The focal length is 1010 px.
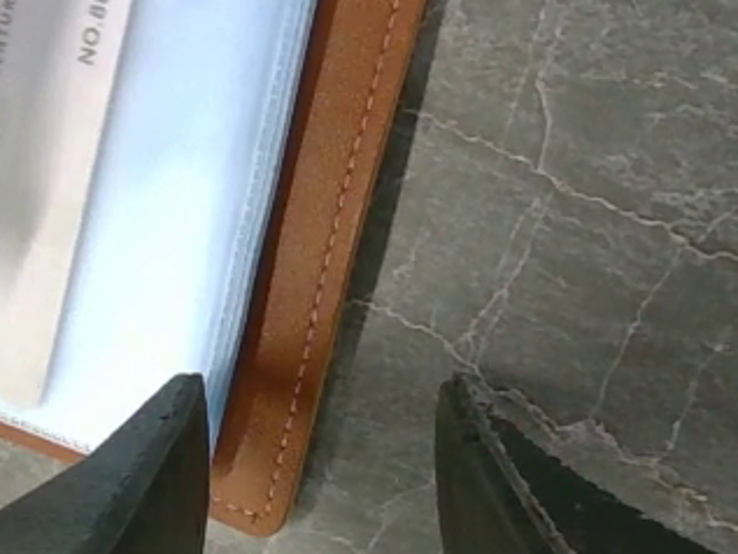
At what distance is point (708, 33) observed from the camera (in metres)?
0.137

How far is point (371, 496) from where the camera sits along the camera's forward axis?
0.160 meters

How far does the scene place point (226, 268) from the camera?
0.156 meters

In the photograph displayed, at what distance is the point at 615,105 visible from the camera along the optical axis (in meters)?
0.142

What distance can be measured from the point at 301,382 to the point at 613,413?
4.8cm

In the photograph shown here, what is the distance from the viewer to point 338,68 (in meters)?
0.150

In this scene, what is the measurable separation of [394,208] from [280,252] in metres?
0.019

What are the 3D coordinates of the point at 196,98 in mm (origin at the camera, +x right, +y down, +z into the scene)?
(-26, -27, 153)

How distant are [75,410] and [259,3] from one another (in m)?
0.074

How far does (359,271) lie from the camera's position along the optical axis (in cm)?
15.6

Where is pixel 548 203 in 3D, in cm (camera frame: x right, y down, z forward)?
(2.6, -1.1, 14.6)

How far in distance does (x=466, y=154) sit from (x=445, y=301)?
0.022m

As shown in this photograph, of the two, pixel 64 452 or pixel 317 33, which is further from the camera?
pixel 64 452

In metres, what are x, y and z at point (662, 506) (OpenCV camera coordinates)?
(0.042, 0.033, 0.147)

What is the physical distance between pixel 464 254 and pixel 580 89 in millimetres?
29

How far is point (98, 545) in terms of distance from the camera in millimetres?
83

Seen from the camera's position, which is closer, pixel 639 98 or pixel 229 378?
pixel 639 98

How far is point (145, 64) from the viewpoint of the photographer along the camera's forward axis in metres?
0.155

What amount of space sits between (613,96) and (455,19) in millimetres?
25

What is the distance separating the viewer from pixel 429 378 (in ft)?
0.508

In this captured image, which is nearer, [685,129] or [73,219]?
[685,129]
